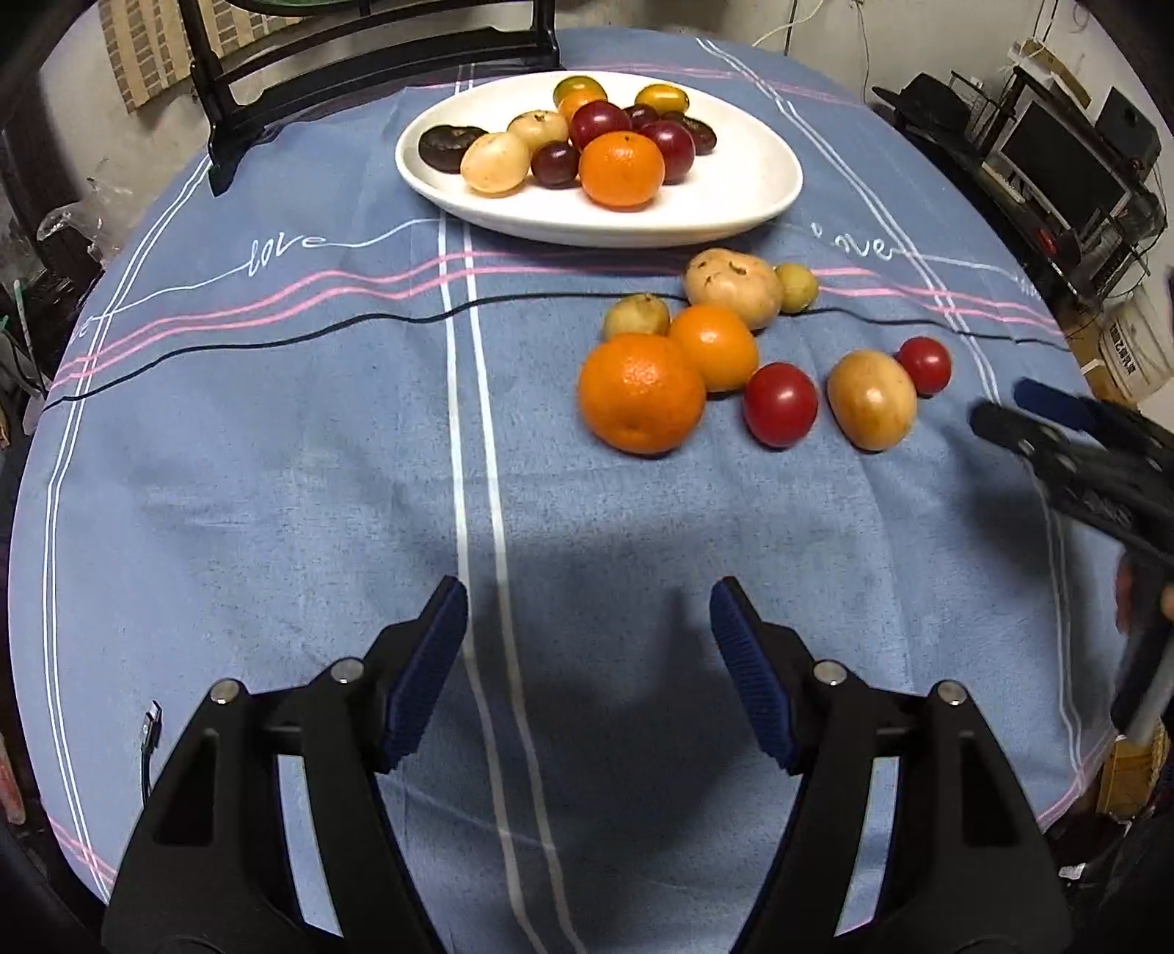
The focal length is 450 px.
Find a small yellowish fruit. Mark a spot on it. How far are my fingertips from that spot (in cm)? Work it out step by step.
Where the fingertips would meet: pixel (585, 582), depth ≈ 13.1 cm
Small yellowish fruit: pixel (635, 316), depth ≈ 17.1 cm
Forward = object depth - fingertip depth = 17.1 - 13.1 = 4.0 cm
Right of the fingertips ≈ 2.0 cm
Down from the fingertips ≈ -9.3 cm
Total distance = sqrt(forward^2 + right^2 + down^2) = sqrt(4.0^2 + 2.0^2 + (-9.3)^2) = 10.3 cm
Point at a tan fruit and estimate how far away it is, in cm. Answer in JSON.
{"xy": [732, 287], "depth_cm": 17.5}
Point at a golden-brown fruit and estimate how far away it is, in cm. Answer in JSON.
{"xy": [872, 398], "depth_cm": 15.9}
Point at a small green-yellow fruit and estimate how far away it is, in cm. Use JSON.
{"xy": [797, 287], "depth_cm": 19.2}
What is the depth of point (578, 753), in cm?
12.5
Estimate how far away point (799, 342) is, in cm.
19.6
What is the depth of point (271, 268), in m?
0.200
